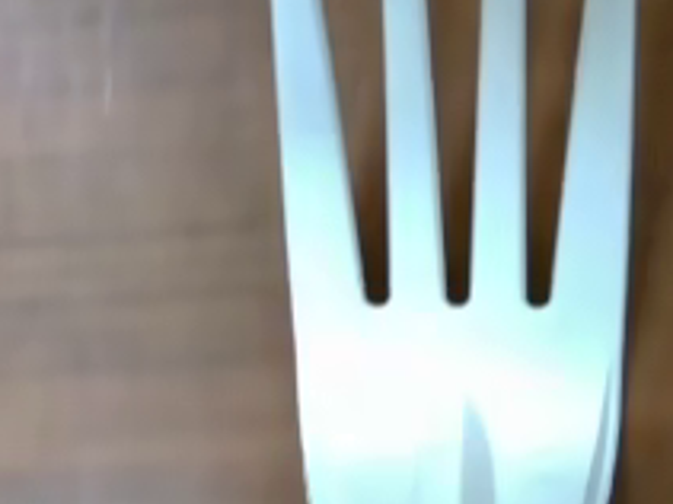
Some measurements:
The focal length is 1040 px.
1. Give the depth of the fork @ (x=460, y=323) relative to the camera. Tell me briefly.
It's about 84 mm away.
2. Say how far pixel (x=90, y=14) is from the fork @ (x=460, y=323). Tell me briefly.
It comes to 37 mm.
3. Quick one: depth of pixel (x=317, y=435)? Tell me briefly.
Roughly 86 mm from the viewpoint.
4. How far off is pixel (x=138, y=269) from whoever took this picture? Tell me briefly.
Close to 88 mm.
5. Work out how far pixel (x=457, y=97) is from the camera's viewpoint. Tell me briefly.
Close to 81 mm.
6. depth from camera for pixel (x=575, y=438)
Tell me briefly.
Somewhere near 85 mm.
